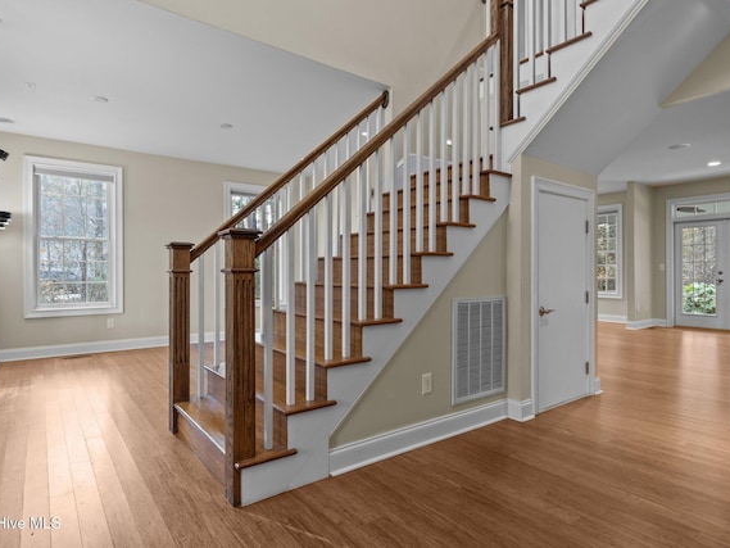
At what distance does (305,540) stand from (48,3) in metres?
3.33

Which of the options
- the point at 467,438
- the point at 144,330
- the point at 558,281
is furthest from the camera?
the point at 144,330

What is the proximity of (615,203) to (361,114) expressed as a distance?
6.91 metres

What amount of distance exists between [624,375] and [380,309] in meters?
3.40

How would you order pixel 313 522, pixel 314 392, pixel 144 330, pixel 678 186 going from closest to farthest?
pixel 313 522
pixel 314 392
pixel 144 330
pixel 678 186

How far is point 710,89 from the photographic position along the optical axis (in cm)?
353

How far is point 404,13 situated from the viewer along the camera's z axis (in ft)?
12.7

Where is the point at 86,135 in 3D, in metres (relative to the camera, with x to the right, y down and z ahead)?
(-3.29, -1.64, 5.02)

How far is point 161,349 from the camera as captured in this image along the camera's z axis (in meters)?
5.71

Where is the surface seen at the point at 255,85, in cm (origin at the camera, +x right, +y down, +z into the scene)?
(-96, -166, 378)

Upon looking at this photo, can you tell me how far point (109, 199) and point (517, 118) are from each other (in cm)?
512

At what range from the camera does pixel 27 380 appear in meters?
4.11

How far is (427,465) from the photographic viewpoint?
2.43 meters

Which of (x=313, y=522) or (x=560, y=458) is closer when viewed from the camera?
(x=313, y=522)

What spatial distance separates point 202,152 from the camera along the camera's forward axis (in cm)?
578

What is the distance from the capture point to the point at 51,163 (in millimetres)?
5133

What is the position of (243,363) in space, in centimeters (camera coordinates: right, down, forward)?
(-56, 41, 198)

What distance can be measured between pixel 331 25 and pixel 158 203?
374 centimetres

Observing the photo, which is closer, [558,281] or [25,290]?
[558,281]

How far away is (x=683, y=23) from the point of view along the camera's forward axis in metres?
2.89

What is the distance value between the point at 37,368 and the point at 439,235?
4.57 m

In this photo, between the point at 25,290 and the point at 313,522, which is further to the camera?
the point at 25,290

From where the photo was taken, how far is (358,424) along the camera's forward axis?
2.40 meters
